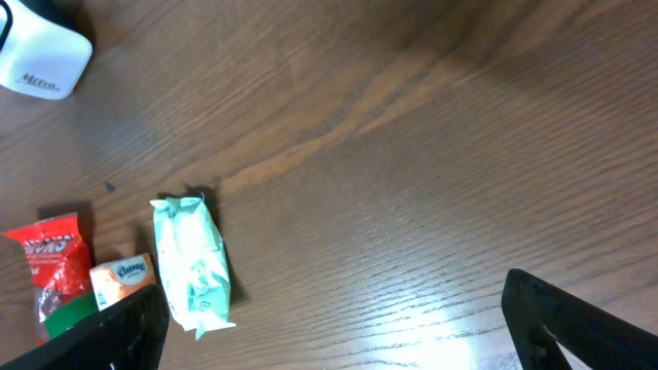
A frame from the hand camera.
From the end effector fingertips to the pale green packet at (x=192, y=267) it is 9.3 in.
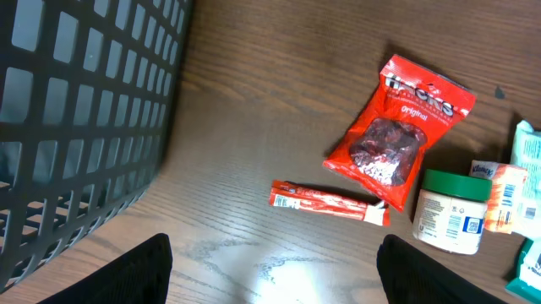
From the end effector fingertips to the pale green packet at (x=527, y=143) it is 15.0 in.
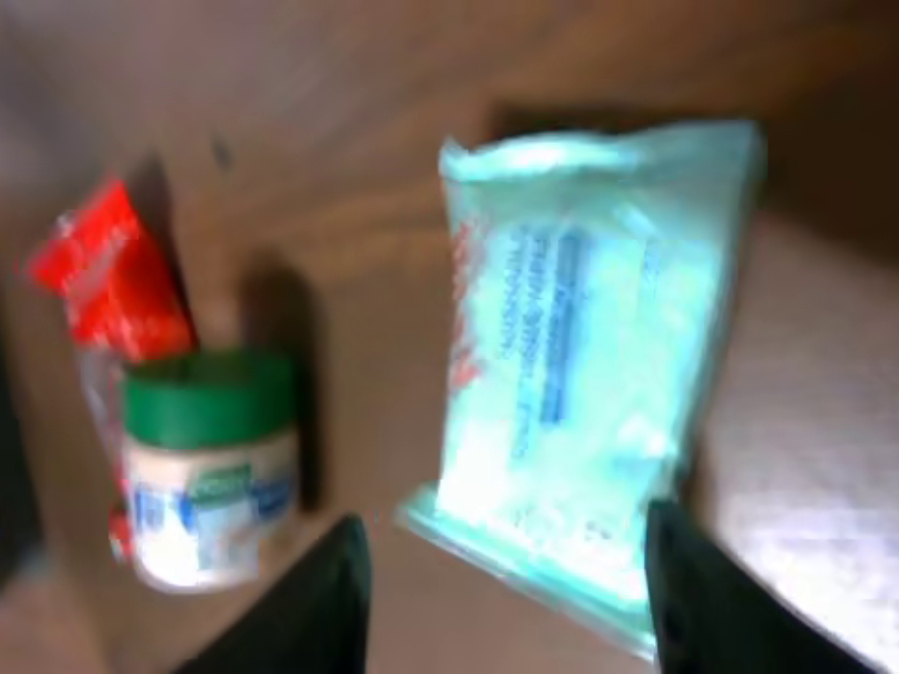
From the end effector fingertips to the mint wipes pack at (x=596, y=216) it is 3.7 in.
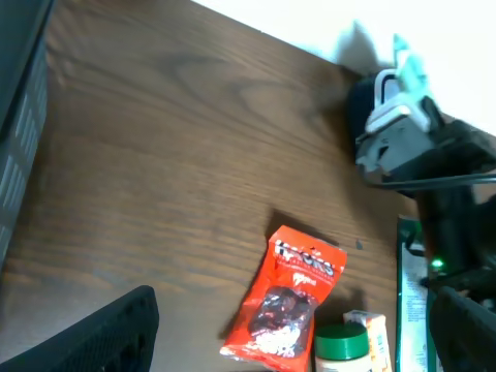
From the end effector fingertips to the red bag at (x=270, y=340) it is 12.1 in.
